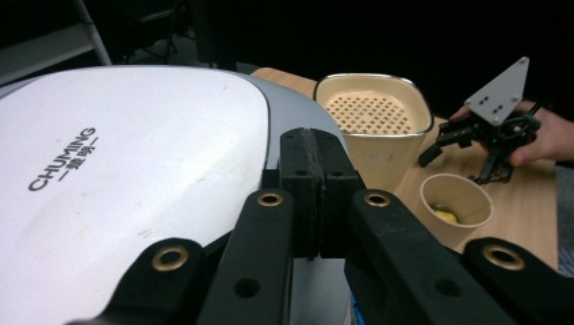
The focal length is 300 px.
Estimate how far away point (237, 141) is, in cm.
13.3
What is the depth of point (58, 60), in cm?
163.9
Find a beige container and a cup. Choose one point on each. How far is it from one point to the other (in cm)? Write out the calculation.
Beige container: pixel (375, 104), depth ≈ 40.9 cm
Cup: pixel (452, 210), depth ≈ 36.1 cm
Gap across the image ≈ 16.2 cm
Depth gap = 40.9 − 36.1 = 4.8 cm
Distance = √(gap across the image² + depth gap²) = √(16.2² + 4.8²) = 16.9 cm
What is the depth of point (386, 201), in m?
0.078
